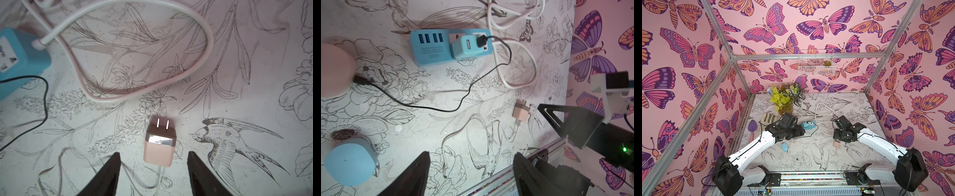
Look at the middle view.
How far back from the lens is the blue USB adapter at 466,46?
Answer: About 0.159 m.
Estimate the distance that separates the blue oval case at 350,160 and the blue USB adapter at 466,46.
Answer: About 0.212 m apart.
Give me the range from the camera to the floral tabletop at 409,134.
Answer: 0.200 m or so.
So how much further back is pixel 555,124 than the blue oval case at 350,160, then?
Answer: About 0.098 m.
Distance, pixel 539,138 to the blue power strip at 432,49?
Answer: Estimated: 0.499 m.
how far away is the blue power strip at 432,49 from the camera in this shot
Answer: Somewhere near 0.178 m.
